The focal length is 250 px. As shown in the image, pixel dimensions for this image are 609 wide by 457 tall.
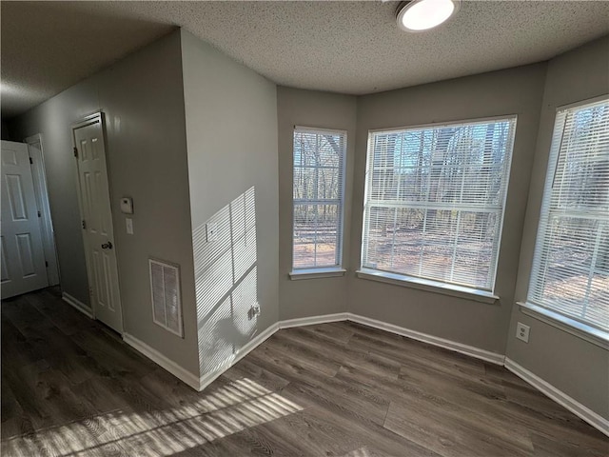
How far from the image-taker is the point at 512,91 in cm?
185

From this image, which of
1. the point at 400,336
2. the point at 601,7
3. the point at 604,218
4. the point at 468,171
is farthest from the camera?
the point at 400,336

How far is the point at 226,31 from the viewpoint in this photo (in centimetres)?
145

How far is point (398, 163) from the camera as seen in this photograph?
2.33m

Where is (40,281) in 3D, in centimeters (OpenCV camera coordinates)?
(-356, 71, 334)

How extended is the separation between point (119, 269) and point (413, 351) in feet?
8.93

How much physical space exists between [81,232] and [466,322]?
152 inches

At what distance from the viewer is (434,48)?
5.21ft

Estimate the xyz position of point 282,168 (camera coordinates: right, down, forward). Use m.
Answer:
(-0.21, -0.57, 2.36)

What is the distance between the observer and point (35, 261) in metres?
3.28

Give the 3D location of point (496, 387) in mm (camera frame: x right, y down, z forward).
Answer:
(1416, 1170, 1827)

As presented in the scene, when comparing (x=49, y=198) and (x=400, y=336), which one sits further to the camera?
(x=49, y=198)

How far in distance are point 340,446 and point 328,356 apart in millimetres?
762

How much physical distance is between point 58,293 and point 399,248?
14.0 ft

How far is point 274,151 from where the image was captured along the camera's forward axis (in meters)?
2.28

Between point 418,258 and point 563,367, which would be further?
point 418,258

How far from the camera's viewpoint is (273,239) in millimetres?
2371

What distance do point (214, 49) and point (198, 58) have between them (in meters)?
0.17

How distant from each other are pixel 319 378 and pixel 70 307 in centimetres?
302

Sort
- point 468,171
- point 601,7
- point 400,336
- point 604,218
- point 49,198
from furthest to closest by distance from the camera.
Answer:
point 49,198 → point 400,336 → point 468,171 → point 604,218 → point 601,7

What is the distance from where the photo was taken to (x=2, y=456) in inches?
51.3

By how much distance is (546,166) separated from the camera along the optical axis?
5.73 feet

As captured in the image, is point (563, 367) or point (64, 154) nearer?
point (563, 367)
